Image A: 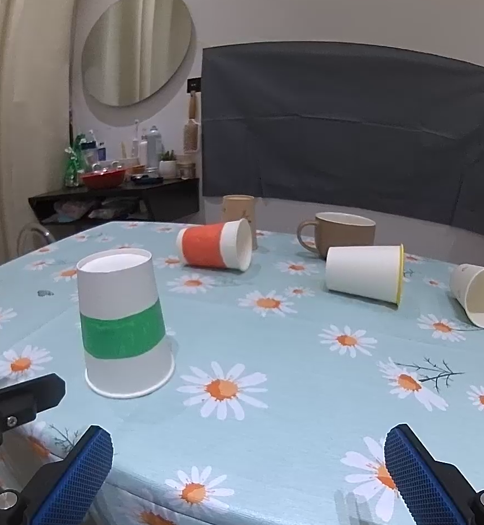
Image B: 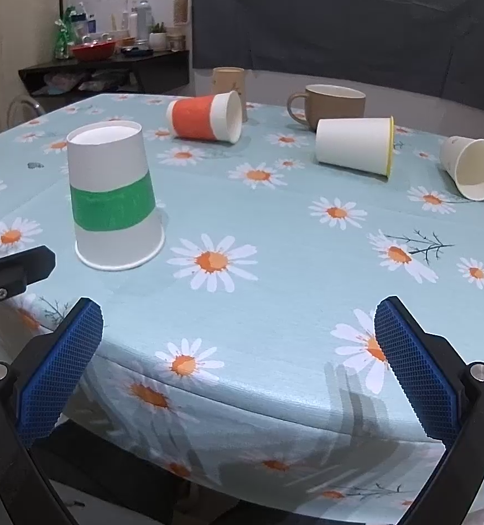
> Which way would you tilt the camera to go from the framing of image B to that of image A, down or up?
up
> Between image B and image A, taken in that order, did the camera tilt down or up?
up
